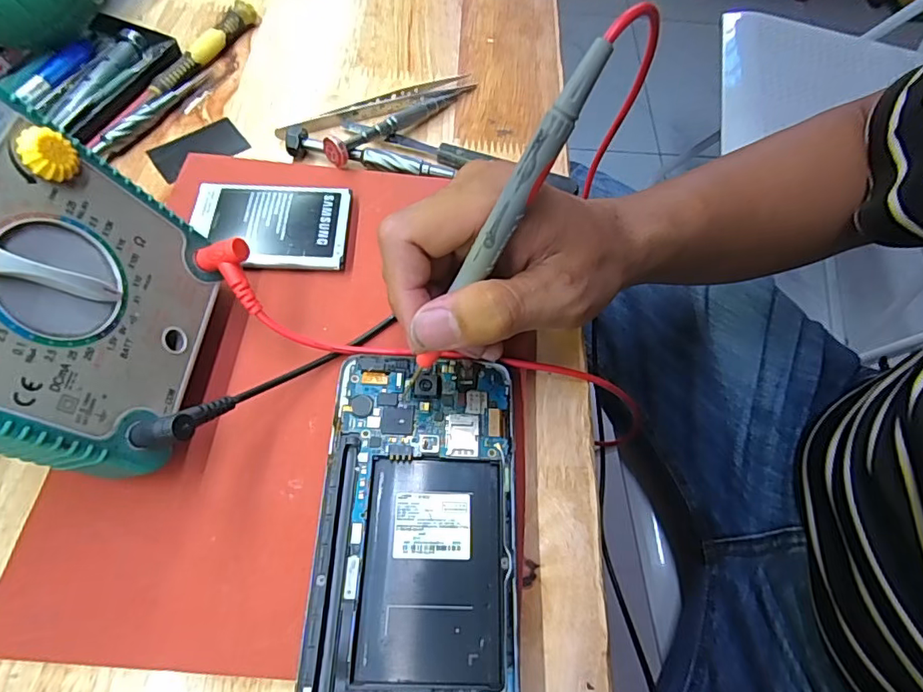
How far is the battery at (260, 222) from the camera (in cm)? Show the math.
Edges: (189, 223), (348, 230)
True size ≈ 8.3 cm
Apparent size = √((348 − 189)² + (230 − 223)²) = 159 px
Focal length ≈ 520 px
Distance = focal length × true size ÷ apparent size = 520 × 8.3 ÷ 159 = 27.1 cm
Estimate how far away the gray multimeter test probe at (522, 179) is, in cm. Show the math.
Edges: (607, 38), (464, 287)
True size ≈ 10.4 cm
Apparent size = √((607 − 464)² + (287 − 38)²) = 287 px
Distance = focal length × true size ÷ apparent size = 520 × 10.4 ÷ 287 = 18.8 cm
